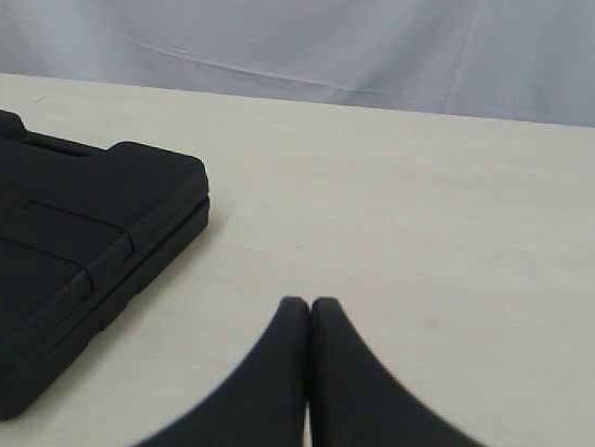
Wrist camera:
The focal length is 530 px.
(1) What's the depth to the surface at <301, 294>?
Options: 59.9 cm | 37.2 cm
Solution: 37.2 cm
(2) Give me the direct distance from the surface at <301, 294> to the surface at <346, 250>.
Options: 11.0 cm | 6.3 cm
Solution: 6.3 cm
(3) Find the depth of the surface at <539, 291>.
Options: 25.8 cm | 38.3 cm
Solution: 38.3 cm
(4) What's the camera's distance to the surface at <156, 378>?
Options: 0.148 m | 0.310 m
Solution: 0.310 m
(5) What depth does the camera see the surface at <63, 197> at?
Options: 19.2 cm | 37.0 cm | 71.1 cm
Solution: 37.0 cm
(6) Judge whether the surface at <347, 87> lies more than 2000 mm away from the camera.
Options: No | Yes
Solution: No
